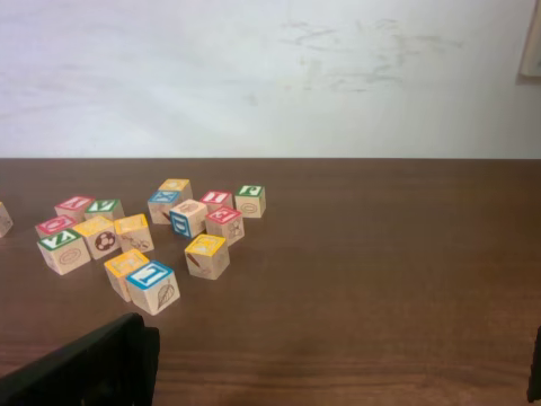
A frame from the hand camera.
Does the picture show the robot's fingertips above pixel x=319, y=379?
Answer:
Yep.
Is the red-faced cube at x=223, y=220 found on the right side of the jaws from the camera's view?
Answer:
Nope.
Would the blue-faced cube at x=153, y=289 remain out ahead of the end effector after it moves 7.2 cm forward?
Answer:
Yep.
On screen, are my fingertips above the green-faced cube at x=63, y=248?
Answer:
Nope.
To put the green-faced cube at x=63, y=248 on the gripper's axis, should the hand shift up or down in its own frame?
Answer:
Go down.
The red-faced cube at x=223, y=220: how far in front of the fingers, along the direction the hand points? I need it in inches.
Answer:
Around 11.0 in to go.
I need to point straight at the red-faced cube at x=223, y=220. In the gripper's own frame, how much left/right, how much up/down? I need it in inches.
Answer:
In the end effector's frame, pointing the fingers straight at the red-faced cube at x=223, y=220 calls for a shift of 4.5 in left and 4.4 in down.
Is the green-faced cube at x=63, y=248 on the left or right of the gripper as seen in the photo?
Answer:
From what I can see, left.
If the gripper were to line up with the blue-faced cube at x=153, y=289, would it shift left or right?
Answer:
Should be left.
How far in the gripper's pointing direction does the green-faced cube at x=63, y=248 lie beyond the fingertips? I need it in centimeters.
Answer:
23.0 cm ahead.
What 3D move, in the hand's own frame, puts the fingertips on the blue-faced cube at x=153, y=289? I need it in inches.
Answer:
The gripper should go 5.8 in left, 4.9 in down and 7.0 in forward.
